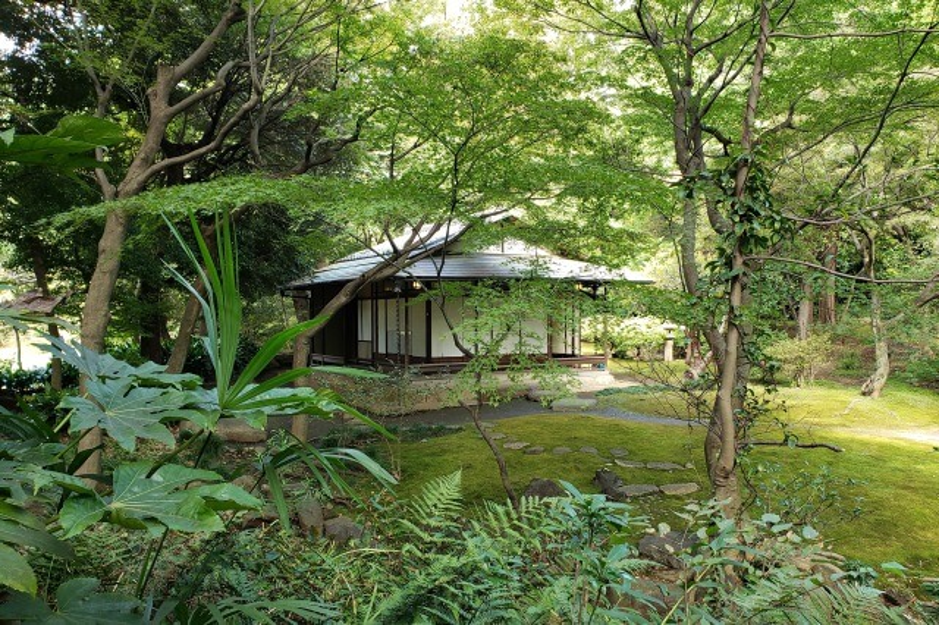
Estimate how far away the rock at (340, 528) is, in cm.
472.3
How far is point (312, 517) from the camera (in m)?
4.859
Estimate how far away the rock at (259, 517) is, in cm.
417.2
